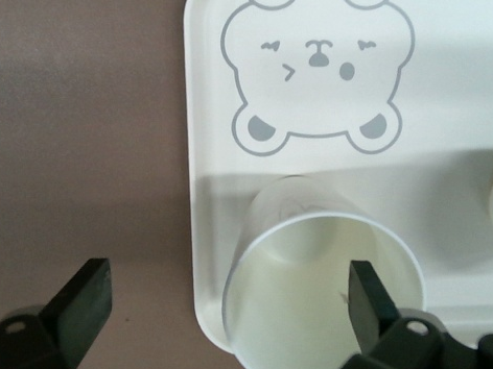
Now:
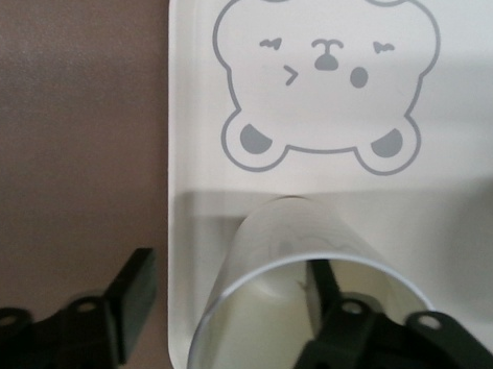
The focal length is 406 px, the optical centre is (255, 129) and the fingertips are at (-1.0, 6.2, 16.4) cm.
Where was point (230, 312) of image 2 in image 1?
[250, 275]
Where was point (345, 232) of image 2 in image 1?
[342, 203]
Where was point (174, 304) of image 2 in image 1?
[199, 273]
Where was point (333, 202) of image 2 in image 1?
[330, 179]
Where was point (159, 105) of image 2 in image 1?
[177, 103]
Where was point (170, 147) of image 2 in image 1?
[189, 138]
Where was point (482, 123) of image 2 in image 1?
[453, 105]
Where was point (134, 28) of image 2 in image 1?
[152, 38]
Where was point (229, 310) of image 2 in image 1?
[249, 273]
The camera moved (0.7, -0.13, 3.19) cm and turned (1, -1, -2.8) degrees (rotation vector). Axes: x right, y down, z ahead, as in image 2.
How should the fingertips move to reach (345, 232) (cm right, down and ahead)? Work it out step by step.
Match in image 1: (342, 203)
Lens distortion: small, but the shift is too small to rely on once the turn is undone
Estimated depth ~ 16.6 cm
Right of the camera = (x - centre x) * depth / focal length = (345 - 255) * 16.6 / 406 = 3.7 cm
Down from the camera = (y - centre y) * depth / focal length = (232 - 129) * 16.6 / 406 = 4.2 cm
From the fingertips = (right, down, depth) - fingertips = (3.7, 4.2, 16.6) - (-1.0, 6.2, 16.4) = (4.7, -2.0, 0.2) cm
Between the fingers? no
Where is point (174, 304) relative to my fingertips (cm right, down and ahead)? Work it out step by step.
Match in image 1: (199, 273)
Lens distortion: small
With the camera's turn undone = (199, 273) rotated by (-1, 1, 2.8) degrees = (199, 278)
Disparity in y = 278 - 304 = -26 px
Pixels from centre = 278 - 129 = 149 px
Depth = (focal length * move down - pixels from centre * move ahead) / disparity = (406 * (-0.13) - 149 * 3.19) / (-26) = (-52.78 - 475.31) / (-26) = -528.09 / (-26) = 20.3 cm
Right of the camera = (x - centre x) * depth / focal length = (174 - 255) * 20.3 / 406 = -4.0 cm
Down from the camera = (y - centre y) * depth / focal length = (304 - 129) * 20.3 / 406 = 8.8 cm
From the fingertips = (right, down, depth) - fingertips = (-4.0, 8.8, 20.3) - (-1.0, 6.2, 16.4) = (-3.0, 2.6, 3.9) cm
Between the fingers? no
